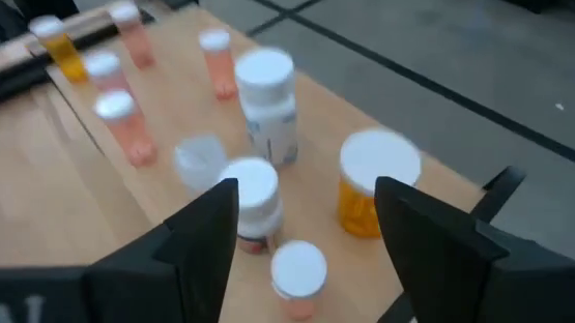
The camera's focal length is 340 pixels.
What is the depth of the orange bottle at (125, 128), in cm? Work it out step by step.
True size ~ 2.6 cm
Endpoints: (114, 137), (143, 116)
Apparent size = sqrt((143 - 114)**2 + (137 - 116)**2) = 36 px
Distance from the camera = focal length * true size / apparent size = 340 * 2.6 / 36 = 24.6 cm
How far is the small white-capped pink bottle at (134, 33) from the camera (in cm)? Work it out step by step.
True size ~ 2.6 cm
Endpoints: (122, 40), (144, 29)
Apparent size = sqrt((144 - 122)**2 + (40 - 29)**2) = 25 px
Distance from the camera = focal length * true size / apparent size = 340 * 2.6 / 25 = 35.4 cm
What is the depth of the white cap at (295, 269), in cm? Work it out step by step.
True size ~ 2.9 cm
Endpoints: (271, 269), (326, 269)
Apparent size = 326 - 271 = 55 px
Distance from the camera = focal length * true size / apparent size = 340 * 2.9 / 55 = 17.9 cm
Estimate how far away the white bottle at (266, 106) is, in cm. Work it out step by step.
True size ~ 3.8 cm
Endpoints: (241, 108), (296, 105)
Apparent size = sqrt((296 - 241)**2 + (108 - 105)**2) = 55 px
Distance from the camera = focal length * true size / apparent size = 340 * 3.8 / 55 = 23.5 cm
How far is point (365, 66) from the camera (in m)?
1.541
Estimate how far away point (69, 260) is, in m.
0.360
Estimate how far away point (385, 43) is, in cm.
164.9
